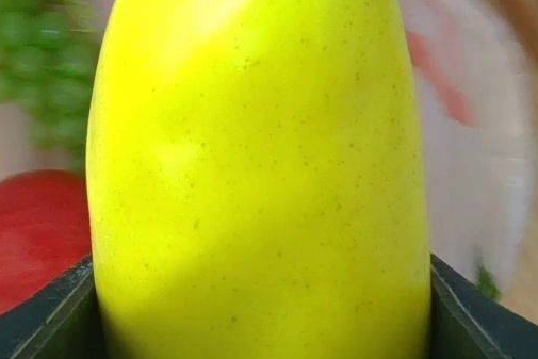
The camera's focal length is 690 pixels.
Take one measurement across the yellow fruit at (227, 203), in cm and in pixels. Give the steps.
True size ≈ 5.3 cm
Opposite edges: (90, 213), (423, 190)
Size in the image = √((423 − 90)² + (213 − 190)²) = 334 px
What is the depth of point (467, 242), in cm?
36.1
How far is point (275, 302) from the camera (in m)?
0.10
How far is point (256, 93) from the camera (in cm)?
9.3
